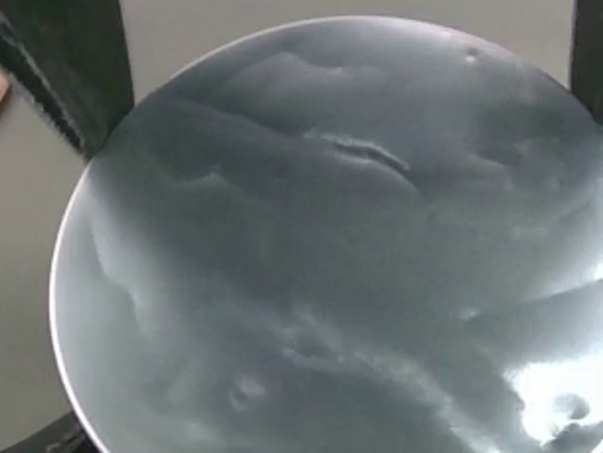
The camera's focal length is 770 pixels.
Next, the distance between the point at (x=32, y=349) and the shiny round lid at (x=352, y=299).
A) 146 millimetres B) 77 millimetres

A

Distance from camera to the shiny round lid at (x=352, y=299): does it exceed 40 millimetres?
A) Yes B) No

A

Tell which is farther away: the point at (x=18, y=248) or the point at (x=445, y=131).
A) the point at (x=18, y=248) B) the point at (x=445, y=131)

A

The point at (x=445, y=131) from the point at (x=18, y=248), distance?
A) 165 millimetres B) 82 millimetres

A

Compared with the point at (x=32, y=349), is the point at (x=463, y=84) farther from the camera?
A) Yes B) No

B

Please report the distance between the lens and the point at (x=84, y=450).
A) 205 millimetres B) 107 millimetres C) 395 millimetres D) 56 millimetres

B

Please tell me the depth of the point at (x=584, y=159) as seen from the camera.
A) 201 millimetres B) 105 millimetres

B

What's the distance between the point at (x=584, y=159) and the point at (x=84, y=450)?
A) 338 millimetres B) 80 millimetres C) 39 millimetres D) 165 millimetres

B

